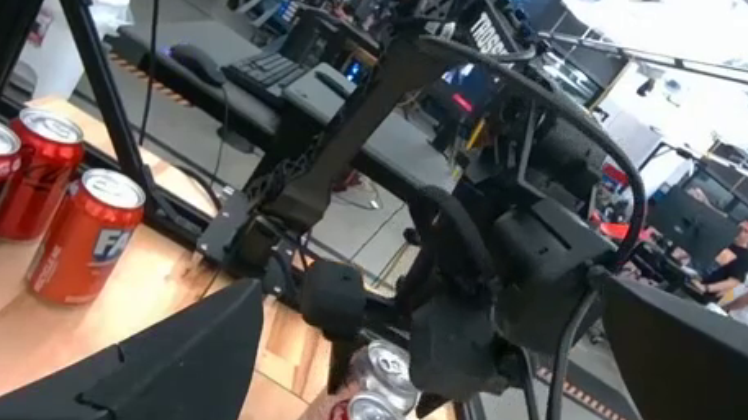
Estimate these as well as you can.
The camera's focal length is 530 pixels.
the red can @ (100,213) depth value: 0.448 meters
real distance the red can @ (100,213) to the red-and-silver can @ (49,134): 0.103 meters
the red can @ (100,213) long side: 0.129 meters
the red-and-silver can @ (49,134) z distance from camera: 0.481 meters
